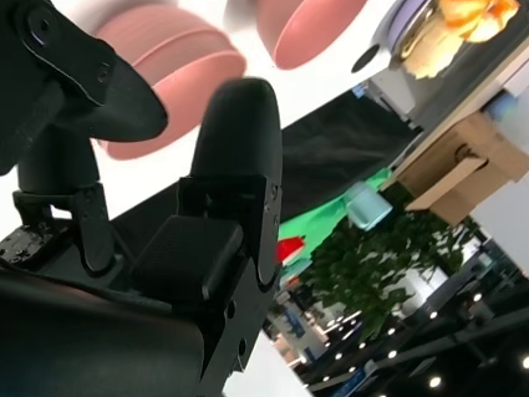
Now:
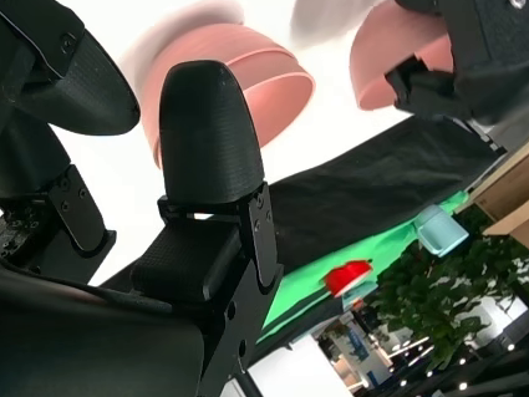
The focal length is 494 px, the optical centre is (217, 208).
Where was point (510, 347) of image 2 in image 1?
[433, 315]
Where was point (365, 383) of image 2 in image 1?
[303, 359]
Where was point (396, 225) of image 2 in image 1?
[326, 202]
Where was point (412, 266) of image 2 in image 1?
[343, 243]
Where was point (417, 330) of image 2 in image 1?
[349, 304]
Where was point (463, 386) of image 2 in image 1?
[392, 354]
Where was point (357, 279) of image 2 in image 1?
[291, 256]
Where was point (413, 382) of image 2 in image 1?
[348, 355]
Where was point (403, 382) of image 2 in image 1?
[339, 355]
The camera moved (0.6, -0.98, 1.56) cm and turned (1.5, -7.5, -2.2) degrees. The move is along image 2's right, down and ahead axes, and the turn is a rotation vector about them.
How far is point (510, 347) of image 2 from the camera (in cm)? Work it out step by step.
In image 1: (433, 315)
Lens distortion: small
Without the rotation = (433, 315) rotated by (-1.5, 7.5, 2.2) degrees = (512, 347)
Parallax in x = 512 - 510 = 2 px, too small to triangulate
Depth: about 529.1 cm
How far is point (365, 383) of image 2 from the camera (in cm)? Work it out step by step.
In image 1: (303, 359)
Lens distortion: small
Without the rotation = (303, 359) rotated by (-1.5, 7.5, 2.2) degrees = (366, 383)
Parallax in x = 366 - 365 = 1 px, too small to triangulate
Depth: about 566.3 cm
